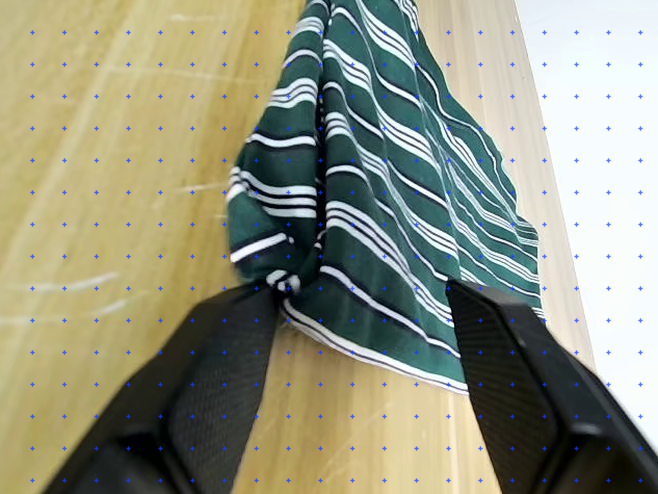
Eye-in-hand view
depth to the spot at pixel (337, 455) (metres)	0.113
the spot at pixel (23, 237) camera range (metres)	0.077
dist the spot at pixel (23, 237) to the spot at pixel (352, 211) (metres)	0.092
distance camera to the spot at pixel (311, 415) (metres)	0.109
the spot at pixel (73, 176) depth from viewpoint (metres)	0.087
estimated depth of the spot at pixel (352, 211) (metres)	0.114
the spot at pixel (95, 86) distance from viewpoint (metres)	0.096
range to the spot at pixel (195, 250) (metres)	0.098
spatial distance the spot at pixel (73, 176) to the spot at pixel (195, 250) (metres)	0.036
